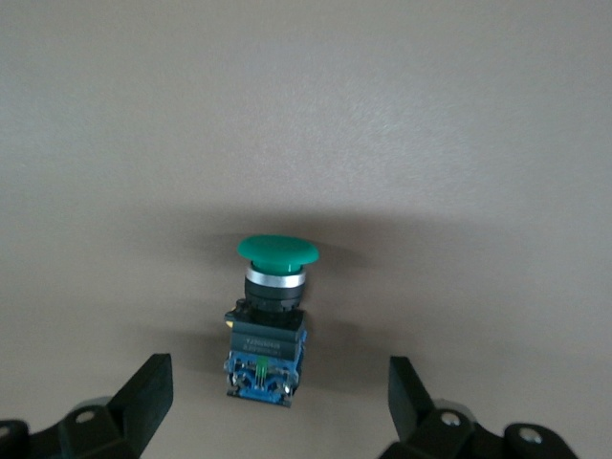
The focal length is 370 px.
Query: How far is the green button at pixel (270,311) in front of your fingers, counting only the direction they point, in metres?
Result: 0.022 m
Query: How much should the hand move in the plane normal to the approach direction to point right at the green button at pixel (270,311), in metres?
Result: 0.008 m to the left / 0.018 m up
